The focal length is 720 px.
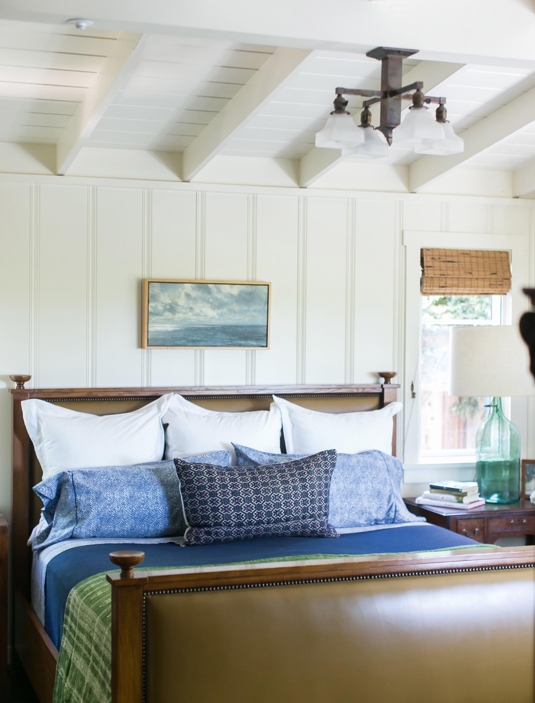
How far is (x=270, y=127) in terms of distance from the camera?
11.6ft

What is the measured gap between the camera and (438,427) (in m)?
4.41

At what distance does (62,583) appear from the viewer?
2.72 m

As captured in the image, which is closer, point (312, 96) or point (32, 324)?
point (312, 96)

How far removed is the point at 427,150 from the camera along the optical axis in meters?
2.50

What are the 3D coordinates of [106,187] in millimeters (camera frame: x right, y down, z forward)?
(-847, -863, 3818)

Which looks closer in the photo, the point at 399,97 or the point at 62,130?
the point at 399,97

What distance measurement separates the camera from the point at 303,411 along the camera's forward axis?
3877 mm

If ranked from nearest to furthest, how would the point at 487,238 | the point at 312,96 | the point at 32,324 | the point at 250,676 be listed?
the point at 250,676 → the point at 312,96 → the point at 32,324 → the point at 487,238

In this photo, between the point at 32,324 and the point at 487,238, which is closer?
the point at 32,324

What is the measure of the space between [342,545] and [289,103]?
1.94m

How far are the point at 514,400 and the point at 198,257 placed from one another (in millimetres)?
2123

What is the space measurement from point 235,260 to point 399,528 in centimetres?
167

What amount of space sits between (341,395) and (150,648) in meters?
2.41

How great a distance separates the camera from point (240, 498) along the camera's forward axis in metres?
3.06

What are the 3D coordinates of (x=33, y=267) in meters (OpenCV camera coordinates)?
(-1.20, -0.43, 3.71)

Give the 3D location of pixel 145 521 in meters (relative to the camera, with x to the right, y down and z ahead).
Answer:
(-0.53, 0.74, 3.16)

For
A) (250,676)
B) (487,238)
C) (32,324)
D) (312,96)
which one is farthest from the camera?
(487,238)

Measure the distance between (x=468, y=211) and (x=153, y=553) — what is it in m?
2.76

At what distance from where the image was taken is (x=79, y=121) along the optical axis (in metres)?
3.21

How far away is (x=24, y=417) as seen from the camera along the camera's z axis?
350 cm

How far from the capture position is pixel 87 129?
3059 millimetres

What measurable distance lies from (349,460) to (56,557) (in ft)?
4.64
